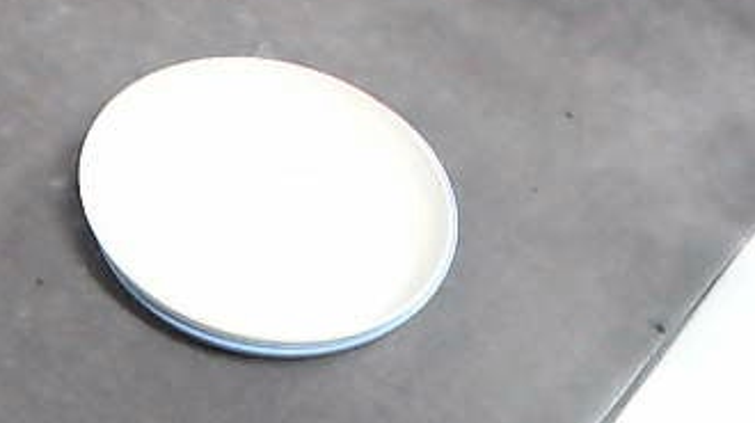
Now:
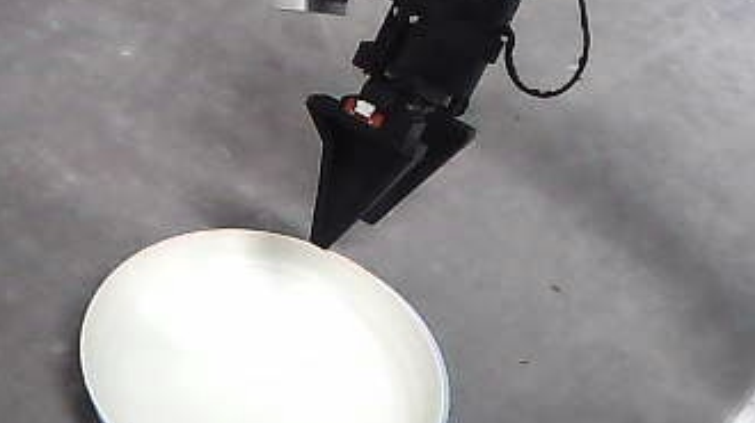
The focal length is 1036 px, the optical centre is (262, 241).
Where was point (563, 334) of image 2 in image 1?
[576, 161]
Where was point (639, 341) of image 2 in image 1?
[653, 166]
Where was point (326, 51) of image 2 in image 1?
out of view
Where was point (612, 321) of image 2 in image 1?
[625, 146]
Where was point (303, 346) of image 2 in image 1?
[308, 177]
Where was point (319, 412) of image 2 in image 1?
[325, 242]
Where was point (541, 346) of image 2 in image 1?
[552, 173]
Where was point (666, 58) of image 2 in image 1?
out of view
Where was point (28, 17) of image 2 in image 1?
out of view
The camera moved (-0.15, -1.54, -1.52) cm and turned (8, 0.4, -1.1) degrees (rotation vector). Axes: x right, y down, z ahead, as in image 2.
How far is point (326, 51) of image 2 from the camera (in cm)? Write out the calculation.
In image 1: out of view, so can't triangulate
Depth ≈ 86.1 cm
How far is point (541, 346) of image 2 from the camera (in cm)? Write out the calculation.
In image 1: (552, 173)
Lens distortion: small
Corrected for the turn = (552, 173) rotated by (-8, -0.4, 1.1) degrees = (544, 323)
Shift in y = 323 - 346 = -23 px
Pixels from centre = 323 - 241 = 82 px
Depth = (focal length × move down - pixels from centre × move ahead) / shift = (1036 × (-1.54) - 82 × (-1.52)) / (-23) = (-1595.44 - (-124.64)) / (-23) = -1470.8 / (-23) = 63.9 cm
